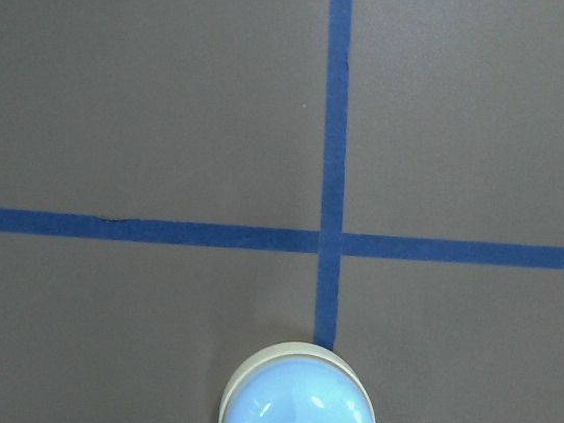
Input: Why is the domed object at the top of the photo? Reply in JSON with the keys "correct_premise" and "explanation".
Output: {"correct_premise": false, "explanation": "The domed object is at the bottom edge of the photo, not the top."}
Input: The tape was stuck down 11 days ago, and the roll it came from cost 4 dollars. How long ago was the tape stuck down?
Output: 11 days ago
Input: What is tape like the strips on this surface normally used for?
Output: It is normally used for masking off areas or marking lines on a surface.
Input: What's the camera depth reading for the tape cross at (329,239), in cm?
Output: 20.3 centimeters
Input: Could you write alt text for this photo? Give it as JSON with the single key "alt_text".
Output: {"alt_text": "A plain grey surface crossed by two strips of tape, with a shiny rounded object partly in view at the edge."}
